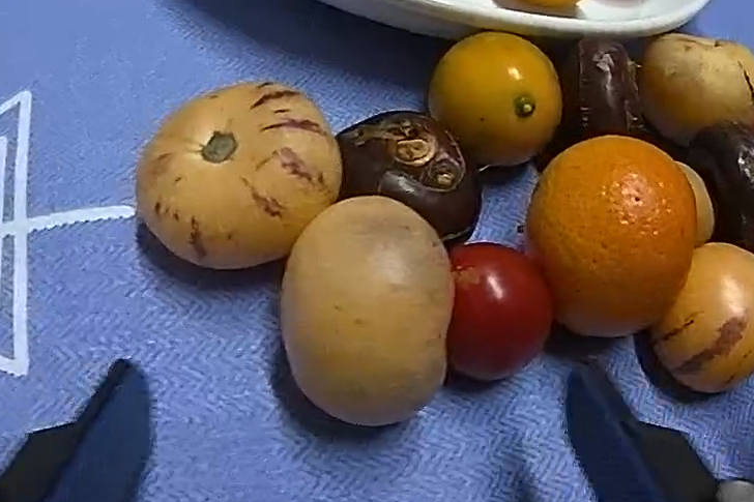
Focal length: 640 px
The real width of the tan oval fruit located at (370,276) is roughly 3.1 cm.
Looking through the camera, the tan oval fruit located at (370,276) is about 11.2 cm away.
